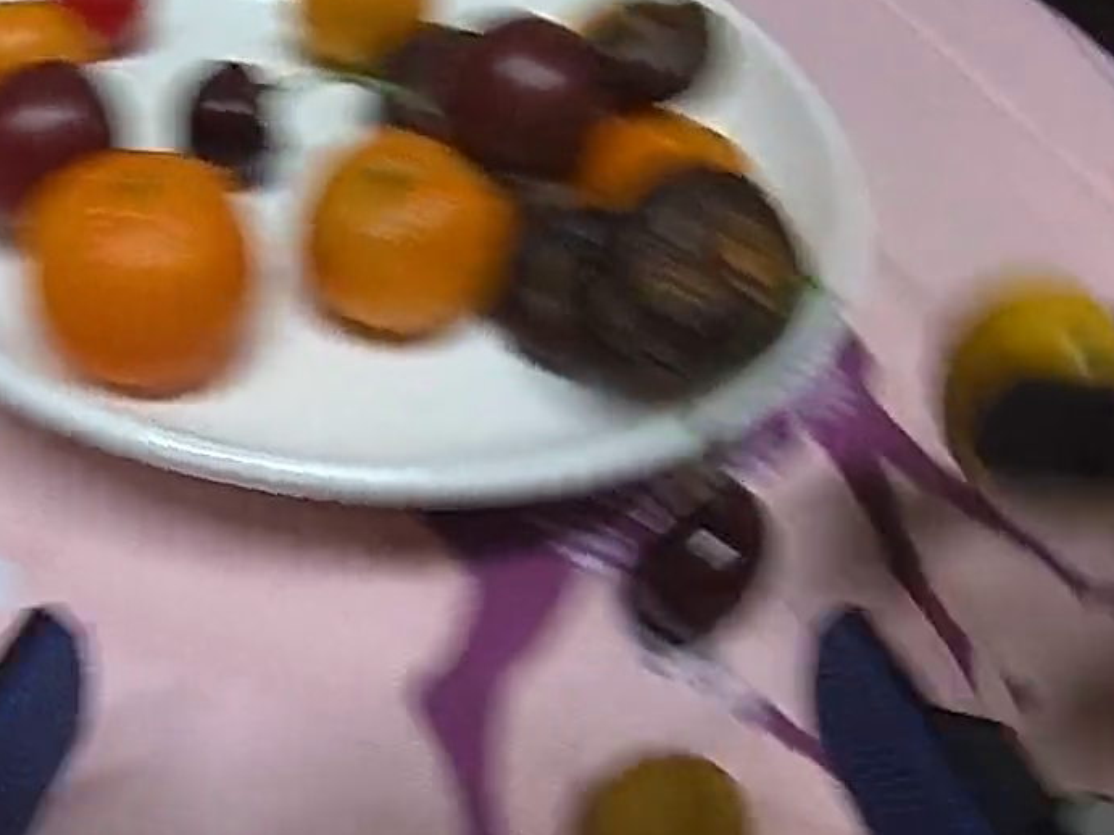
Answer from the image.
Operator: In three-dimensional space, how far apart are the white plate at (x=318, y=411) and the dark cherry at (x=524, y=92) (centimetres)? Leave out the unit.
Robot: 7.9
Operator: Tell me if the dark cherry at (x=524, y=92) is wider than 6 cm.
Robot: no
